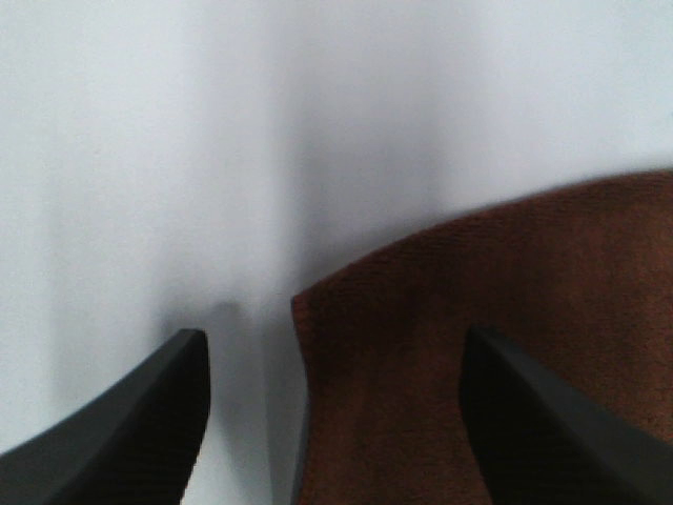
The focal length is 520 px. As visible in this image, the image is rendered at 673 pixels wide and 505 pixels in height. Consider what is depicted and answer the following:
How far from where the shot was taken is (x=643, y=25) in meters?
0.168

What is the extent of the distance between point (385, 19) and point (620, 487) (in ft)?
0.448

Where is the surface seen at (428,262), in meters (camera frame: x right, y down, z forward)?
(0.027, 0.010, 0.152)

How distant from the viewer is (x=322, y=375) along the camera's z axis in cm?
14.8

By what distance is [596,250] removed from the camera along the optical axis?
0.157 m

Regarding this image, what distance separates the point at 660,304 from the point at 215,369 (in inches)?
5.27

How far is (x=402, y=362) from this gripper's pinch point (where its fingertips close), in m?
0.037

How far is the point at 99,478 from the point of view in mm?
66

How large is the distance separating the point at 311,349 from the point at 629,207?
10.5 centimetres

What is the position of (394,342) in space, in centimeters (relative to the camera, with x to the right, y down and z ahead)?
(1.7, 3.3, 15.1)

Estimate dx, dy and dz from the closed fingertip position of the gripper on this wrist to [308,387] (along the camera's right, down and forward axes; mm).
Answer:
(-7, 13, 27)

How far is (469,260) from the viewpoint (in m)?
0.154

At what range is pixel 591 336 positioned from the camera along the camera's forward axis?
0.156 meters

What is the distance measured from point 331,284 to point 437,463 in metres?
0.060

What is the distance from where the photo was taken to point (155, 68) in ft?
0.492

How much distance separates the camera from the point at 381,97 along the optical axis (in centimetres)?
15.7

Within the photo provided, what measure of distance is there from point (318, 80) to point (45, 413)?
12.0cm

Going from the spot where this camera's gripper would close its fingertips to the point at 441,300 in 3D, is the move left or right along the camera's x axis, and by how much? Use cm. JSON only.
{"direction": "right", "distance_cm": 3.1}

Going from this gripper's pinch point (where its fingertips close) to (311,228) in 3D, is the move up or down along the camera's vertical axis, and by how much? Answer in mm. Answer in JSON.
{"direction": "up", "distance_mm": 32}

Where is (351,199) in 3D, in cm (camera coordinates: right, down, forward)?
(0.5, -0.9, 15.5)

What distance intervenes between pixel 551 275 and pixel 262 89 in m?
0.102

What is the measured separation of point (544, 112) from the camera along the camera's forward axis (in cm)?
16.2

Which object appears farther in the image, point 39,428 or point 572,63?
point 572,63
